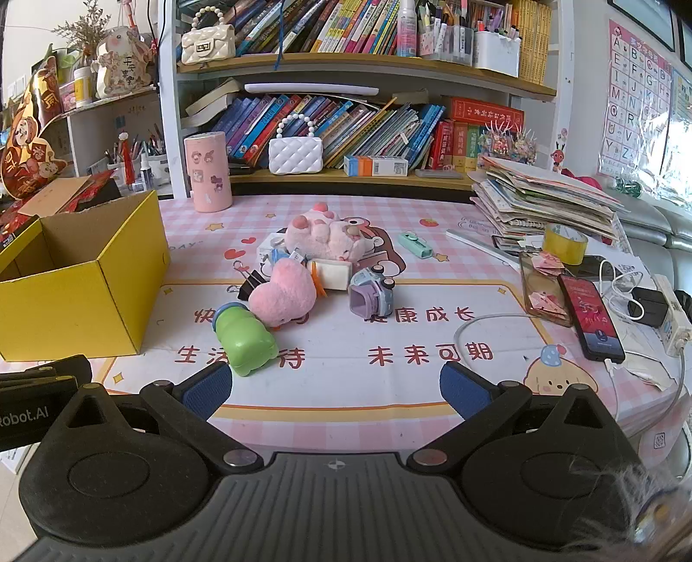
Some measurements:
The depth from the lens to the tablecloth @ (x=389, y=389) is 28.6 cm.
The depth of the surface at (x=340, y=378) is 29.7 cm.
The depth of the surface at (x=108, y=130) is 84.4 cm.
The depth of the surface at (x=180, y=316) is 36.4 cm.
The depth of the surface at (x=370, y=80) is 70.3 cm.
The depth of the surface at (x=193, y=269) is 45.4 cm.
